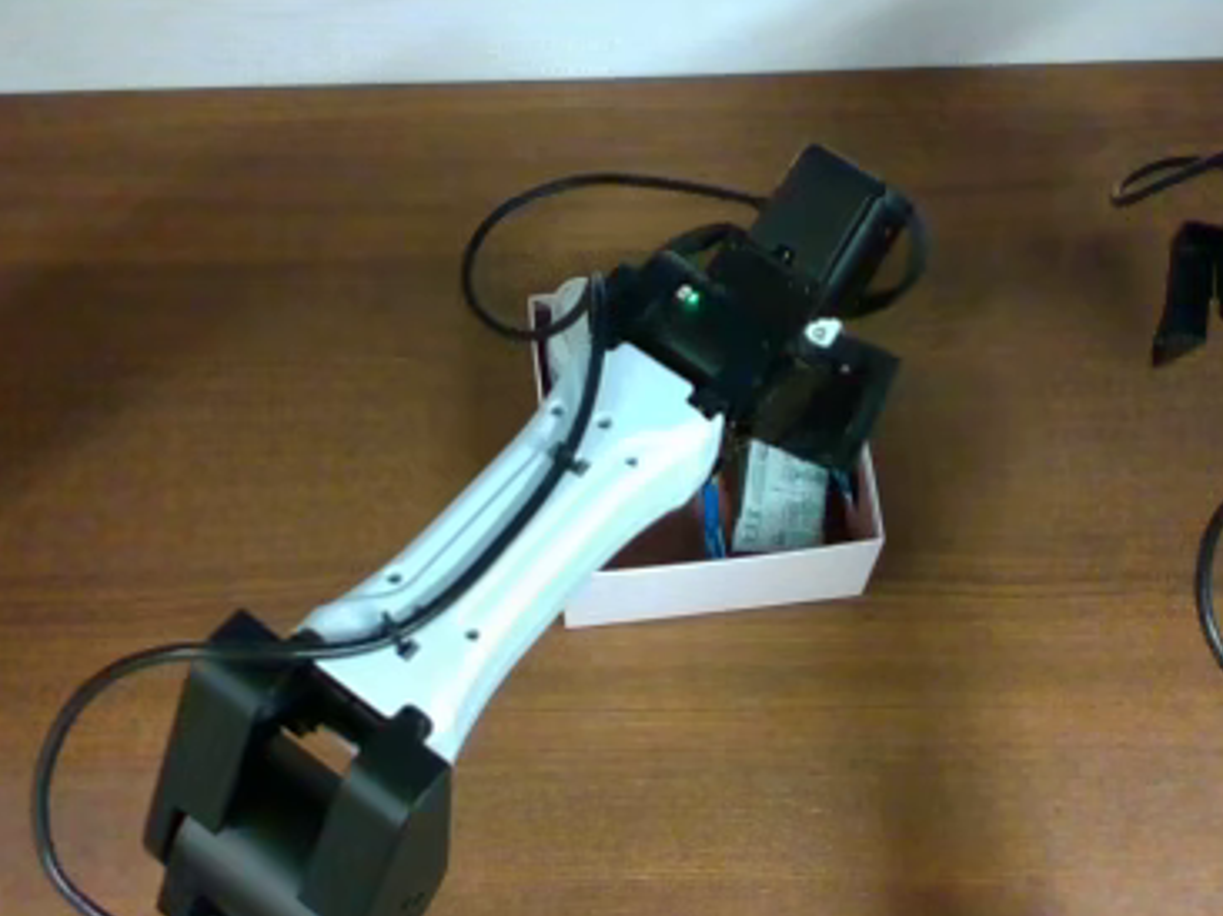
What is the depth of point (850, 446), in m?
0.78
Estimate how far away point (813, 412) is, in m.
0.76
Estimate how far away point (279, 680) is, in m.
0.49
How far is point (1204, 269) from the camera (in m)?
0.81
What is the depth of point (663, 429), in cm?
55.8
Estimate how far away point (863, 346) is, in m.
0.75
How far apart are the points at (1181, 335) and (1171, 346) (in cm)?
2.1
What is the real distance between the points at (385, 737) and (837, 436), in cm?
35.2
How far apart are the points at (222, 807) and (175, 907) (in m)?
0.06
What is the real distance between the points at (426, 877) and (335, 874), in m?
0.04
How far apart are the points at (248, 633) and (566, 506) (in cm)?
11.8
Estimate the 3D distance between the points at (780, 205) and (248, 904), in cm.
34.6
